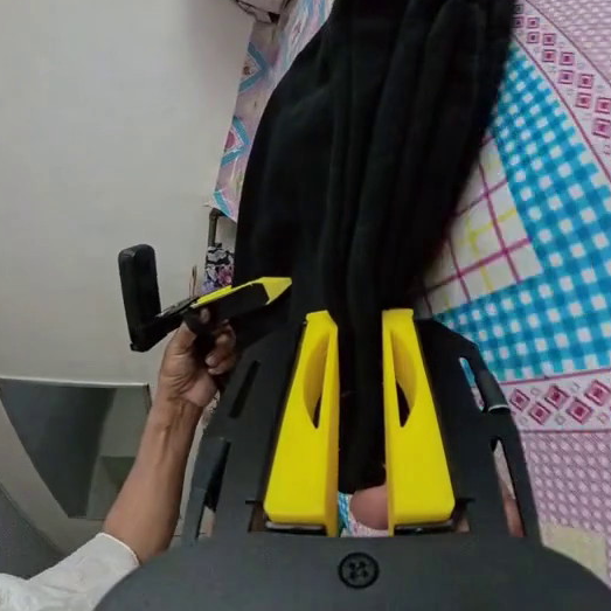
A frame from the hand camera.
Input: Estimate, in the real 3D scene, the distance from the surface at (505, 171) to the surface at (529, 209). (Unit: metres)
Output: 0.024
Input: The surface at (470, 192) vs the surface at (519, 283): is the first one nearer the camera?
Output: No
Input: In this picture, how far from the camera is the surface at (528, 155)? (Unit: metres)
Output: 0.112
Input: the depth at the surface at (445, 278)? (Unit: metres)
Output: 0.160
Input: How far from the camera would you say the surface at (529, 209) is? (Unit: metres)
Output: 0.113
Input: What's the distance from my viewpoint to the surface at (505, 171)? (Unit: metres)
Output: 0.124
